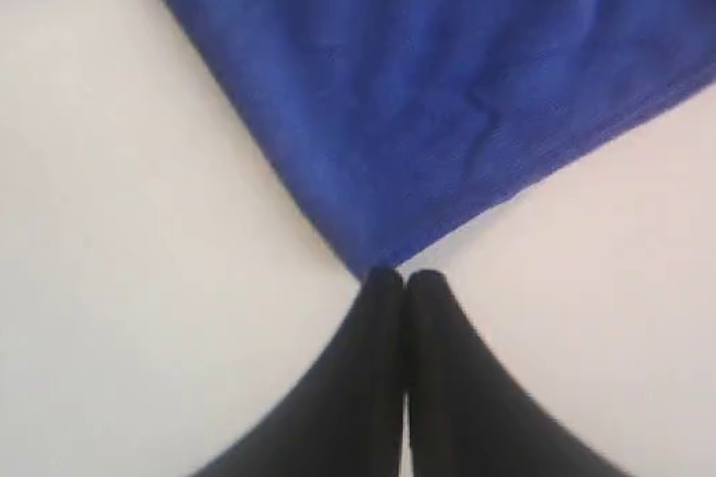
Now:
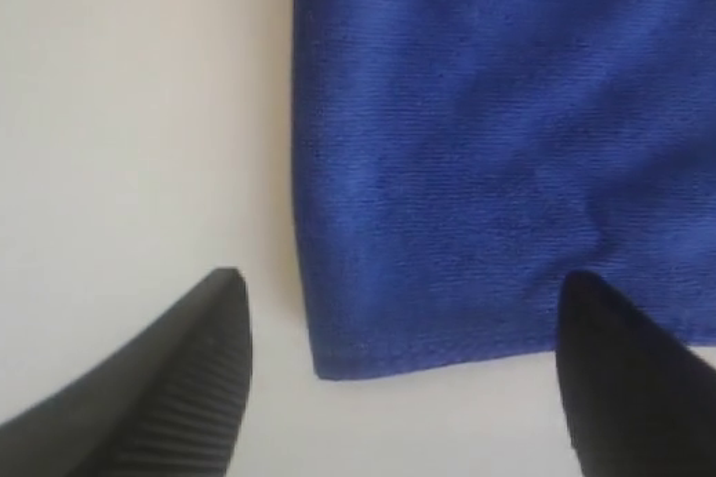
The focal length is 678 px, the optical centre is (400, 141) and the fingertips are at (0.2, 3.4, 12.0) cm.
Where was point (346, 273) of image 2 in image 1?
[346, 223]
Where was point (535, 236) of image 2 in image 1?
[448, 137]
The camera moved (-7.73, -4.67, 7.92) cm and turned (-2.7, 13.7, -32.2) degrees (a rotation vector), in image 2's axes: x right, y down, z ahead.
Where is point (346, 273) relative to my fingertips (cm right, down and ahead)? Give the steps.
Match in image 1: (346, 223)
Lens distortion: small
Without the rotation = (346, 223) rotated by (2.7, -13.7, 32.2) degrees = (156, 106)
Parallax in x = 156 - 346 = -190 px
Pixels from centre = 156 - 400 = -244 px
Depth = (focal length × move right - pixels from centre × move ahead) / parallax = (678 × (-7.73) - (-244) × 7.92) / (-190) = (-5240.94 - (-1932.48)) / (-190) = -3308.46 / (-190) = 17.4 cm
Right of the camera = (x - centre x) × depth / focal length = (346 - 400) × 17.4 / 678 = -1.4 cm
Down from the camera = (y - centre y) × depth / focal length = (273 - 141) × 17.4 / 678 = 3.4 cm
From the fingertips = (right, down, depth) - fingertips = (-1.4, 3.4, 17.4) - (0.2, 3.4, 12.0) = (-1.6, 0.0, 5.4) cm
Would the fingertips close on that exact spot? no
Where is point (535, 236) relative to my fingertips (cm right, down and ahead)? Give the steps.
Match in image 1: (448, 137)
Lens distortion: small
Without the rotation = (448, 137) rotated by (2.7, -13.7, 32.2) degrees = (297, 88)
Parallax in x = 297 - 535 = -238 px
Pixels from centre = 297 - 400 = -103 px
Depth = (focal length × move right - pixels from centre × move ahead) / parallax = (678 × (-7.73) - (-103) × 7.92) / (-238) = (-5240.94 - (-815.76)) / (-238) = -4425.18 / (-238) = 18.6 cm
Right of the camera = (x - centre x) × depth / focal length = (535 - 400) × 18.6 / 678 = 3.7 cm
Down from the camera = (y - centre y) × depth / focal length = (236 - 141) × 18.6 / 678 = 2.6 cm
From the fingertips = (right, down, depth) - fingertips = (3.7, 2.6, 18.6) - (0.2, 3.4, 12.0) = (3.5, -0.8, 6.6) cm
Would the fingertips close on that exact spot? no
